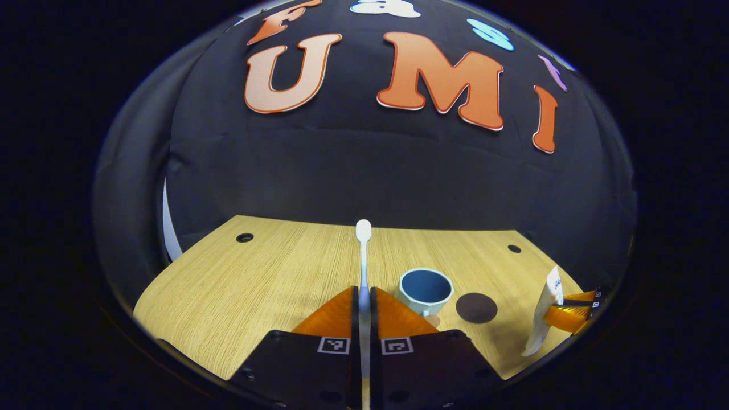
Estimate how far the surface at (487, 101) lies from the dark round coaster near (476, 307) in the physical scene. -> about 0.619 m
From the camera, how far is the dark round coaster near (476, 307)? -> about 0.260 m
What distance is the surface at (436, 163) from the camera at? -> about 0.476 m
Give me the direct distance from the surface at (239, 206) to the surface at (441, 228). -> about 0.716 m
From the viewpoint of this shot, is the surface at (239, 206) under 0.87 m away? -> yes
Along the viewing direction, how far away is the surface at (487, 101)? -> about 0.355 m
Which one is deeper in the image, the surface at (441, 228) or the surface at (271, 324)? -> the surface at (441, 228)
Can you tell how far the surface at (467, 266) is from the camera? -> about 0.396 m
